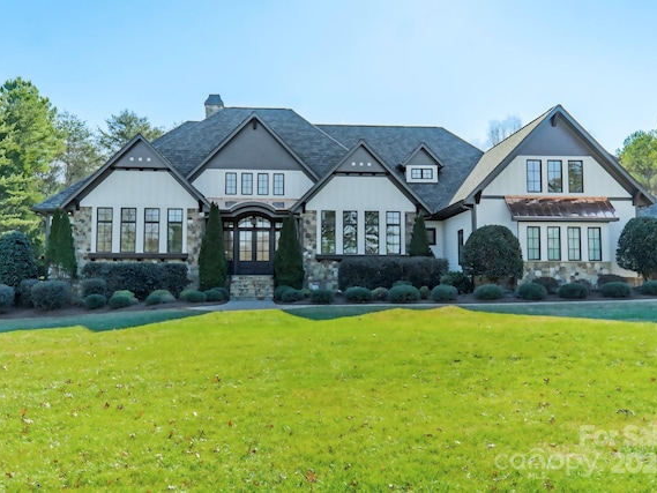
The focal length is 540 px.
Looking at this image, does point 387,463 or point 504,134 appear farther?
point 504,134

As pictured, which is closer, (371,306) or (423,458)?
(423,458)

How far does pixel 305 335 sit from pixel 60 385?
507 cm

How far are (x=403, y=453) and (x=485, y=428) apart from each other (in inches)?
44.8

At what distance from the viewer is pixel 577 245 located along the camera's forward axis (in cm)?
2121

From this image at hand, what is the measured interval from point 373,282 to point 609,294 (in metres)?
8.16

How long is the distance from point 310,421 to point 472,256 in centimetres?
1441

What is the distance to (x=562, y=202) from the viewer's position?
21584mm

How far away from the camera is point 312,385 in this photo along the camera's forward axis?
789 cm

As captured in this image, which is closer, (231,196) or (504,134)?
(231,196)

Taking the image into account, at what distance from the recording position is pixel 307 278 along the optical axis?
22.2 metres

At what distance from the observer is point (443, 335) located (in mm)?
11146

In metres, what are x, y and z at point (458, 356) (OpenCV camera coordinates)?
(2.26, 1.90, 9.35)

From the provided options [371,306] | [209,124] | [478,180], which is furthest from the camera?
[209,124]

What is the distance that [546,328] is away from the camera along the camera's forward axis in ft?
37.6

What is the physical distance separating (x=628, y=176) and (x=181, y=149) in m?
19.3

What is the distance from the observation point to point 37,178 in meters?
41.0

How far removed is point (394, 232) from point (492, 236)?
4.59 m

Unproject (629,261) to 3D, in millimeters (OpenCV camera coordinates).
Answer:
(11346, 565, 20270)

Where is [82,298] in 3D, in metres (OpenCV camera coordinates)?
(-8.66, 1.83, 18.98)

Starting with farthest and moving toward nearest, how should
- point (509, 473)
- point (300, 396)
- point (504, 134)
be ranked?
point (504, 134)
point (300, 396)
point (509, 473)

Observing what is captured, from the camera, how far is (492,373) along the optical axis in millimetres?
8240

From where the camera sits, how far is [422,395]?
728cm
